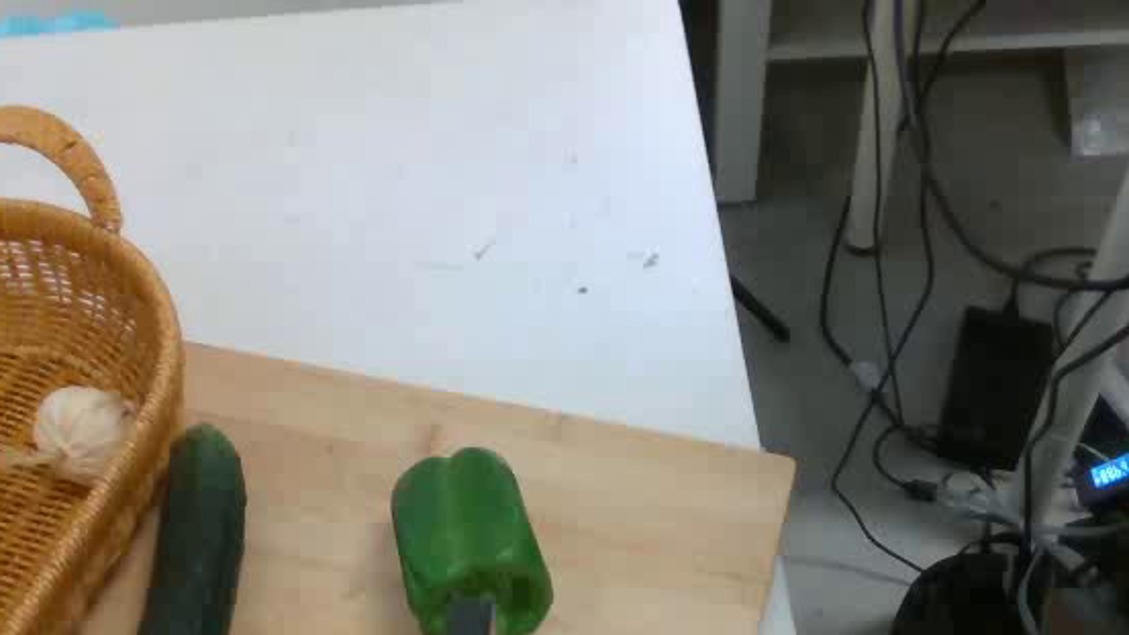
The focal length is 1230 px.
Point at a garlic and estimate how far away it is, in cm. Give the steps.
Position in the image: (82, 423)
Opposite edges: (58, 473), (77, 386)
Size in pixels = √((77 − 58)² + (473 − 386)²) = 89 px
Physical size ≈ 4.4 cm
Depth = focal length × physical size / size in pixels = 1230 × 4.4 / 89 = 60.8 cm
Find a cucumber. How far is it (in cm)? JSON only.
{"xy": [201, 535], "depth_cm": 57.5}
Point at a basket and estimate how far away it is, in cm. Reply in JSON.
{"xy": [41, 301], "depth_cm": 69.7}
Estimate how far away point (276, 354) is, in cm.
70.6
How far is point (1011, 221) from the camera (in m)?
1.96
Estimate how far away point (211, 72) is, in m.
0.87
